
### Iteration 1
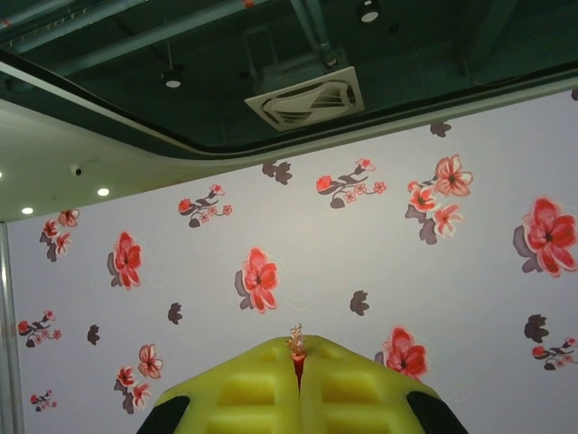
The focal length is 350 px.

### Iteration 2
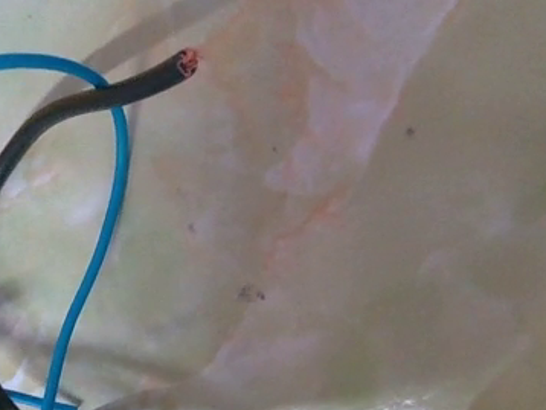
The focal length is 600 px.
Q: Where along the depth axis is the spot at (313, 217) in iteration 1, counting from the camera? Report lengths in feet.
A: ~2.1 ft.
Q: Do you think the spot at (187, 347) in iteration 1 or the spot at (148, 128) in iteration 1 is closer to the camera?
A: The spot at (187, 347) in iteration 1.
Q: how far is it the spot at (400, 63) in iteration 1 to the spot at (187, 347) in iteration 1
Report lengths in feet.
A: ~10.0 ft.
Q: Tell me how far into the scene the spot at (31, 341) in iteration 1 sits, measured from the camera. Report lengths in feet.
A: ~2.6 ft.
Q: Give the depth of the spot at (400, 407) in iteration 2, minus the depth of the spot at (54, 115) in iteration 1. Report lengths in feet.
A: -8.3 ft.
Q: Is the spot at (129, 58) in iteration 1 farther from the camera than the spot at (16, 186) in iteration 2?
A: Yes.
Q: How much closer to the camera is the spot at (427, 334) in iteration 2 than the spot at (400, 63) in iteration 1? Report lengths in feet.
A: 9.7 ft.
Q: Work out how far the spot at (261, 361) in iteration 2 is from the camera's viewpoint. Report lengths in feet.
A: ~0.3 ft.
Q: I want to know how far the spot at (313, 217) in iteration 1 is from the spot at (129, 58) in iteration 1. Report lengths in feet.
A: ~8.7 ft.
